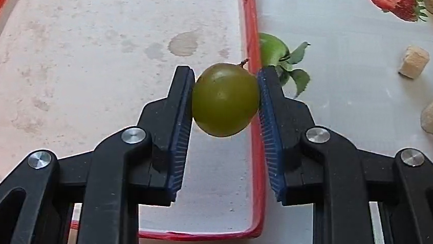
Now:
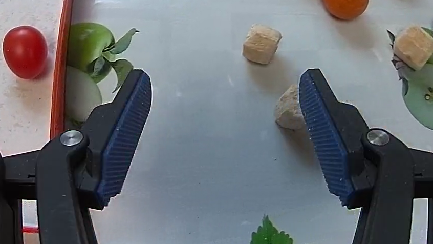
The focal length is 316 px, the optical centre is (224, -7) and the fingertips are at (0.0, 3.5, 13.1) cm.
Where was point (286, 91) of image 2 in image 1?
[428, 102]
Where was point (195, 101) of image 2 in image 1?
[362, 109]
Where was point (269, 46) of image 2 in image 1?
[423, 63]
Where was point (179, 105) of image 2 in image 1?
[351, 112]
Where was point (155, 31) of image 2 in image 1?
[323, 45]
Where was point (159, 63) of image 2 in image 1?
[331, 74]
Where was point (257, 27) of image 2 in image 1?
[413, 48]
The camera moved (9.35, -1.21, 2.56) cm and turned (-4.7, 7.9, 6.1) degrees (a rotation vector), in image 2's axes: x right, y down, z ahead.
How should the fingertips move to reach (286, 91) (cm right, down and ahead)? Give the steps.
Same point in image 1: (428, 102)
Lens distortion: too large to triangulate
Estimated depth ≈ 19.5 cm
Right of the camera ≈ 4.1 cm
Down from the camera ≈ 6.3 cm
Offset = (right, down, depth) - fingertips = (4.1, 6.3, 19.5) - (0.0, 3.5, 13.1) = (4.1, 2.8, 6.4) cm
Between the fingers? no
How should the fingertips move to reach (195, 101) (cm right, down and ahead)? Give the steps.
Same point in image 1: (362, 109)
Lens distortion: too large to triangulate
Estimated depth ≈ 18.5 cm
Right of the camera ≈ -1.8 cm
Down from the camera ≈ 6.6 cm
Offset = (right, down, depth) - fingertips = (-1.8, 6.6, 18.5) - (0.0, 3.5, 13.1) = (-1.8, 3.1, 5.4) cm
Between the fingers? no
